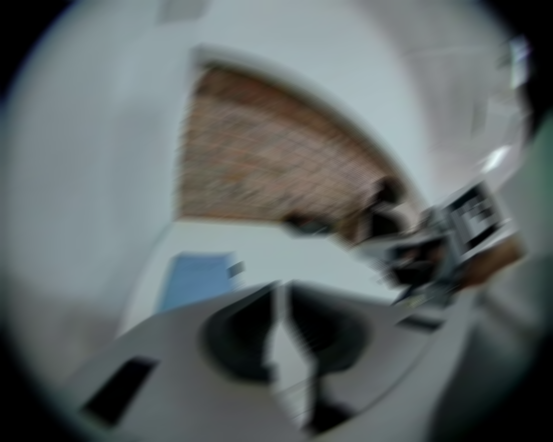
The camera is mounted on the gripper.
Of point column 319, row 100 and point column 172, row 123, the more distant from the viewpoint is point column 319, row 100.
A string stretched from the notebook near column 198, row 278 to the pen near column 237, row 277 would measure 8.6 cm.
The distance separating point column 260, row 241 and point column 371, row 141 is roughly 96.6 cm.
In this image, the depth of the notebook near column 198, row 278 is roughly 24.1 cm.
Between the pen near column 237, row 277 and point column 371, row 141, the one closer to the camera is the pen near column 237, row 277.
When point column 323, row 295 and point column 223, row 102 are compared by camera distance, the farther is point column 223, row 102.
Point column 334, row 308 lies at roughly 6.0 cm from the camera.
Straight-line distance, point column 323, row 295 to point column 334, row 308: 1.7 cm.
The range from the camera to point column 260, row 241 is 49.0 cm.
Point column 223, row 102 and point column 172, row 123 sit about 23.4 cm from each other.
